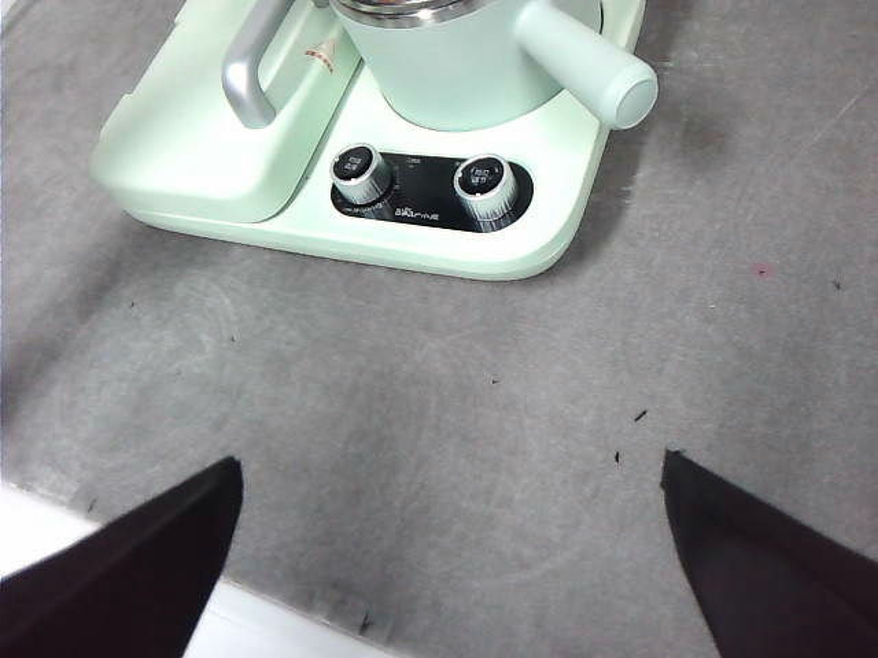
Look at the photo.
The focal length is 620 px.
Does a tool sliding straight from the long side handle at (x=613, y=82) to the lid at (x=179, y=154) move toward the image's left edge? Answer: Yes.
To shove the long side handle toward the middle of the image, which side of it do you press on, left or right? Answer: Right.
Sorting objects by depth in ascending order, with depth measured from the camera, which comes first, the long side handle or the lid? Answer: The long side handle.
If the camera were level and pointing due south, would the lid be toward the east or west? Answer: East.
